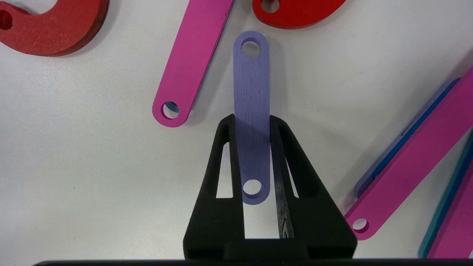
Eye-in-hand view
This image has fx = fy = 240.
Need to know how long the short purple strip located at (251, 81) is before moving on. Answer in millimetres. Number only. 89
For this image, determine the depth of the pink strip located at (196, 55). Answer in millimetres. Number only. 122
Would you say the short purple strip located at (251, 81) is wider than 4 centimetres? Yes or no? no
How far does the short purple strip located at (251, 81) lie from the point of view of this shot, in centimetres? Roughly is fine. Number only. 12
